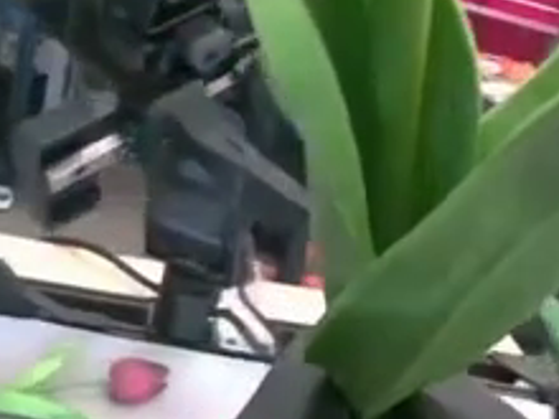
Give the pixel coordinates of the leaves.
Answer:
(428,305)

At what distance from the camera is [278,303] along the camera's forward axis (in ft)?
2.68

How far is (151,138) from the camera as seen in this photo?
0.35 m

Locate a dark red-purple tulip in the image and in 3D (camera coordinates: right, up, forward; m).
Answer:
(138, 384), at (-0.110, -0.136, 0.638)

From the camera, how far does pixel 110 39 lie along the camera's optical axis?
0.37 m

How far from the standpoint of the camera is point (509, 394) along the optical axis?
30.52 inches

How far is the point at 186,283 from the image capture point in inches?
27.88

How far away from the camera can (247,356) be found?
71.8 cm

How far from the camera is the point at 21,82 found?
2.74 meters

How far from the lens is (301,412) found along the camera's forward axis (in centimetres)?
7.7
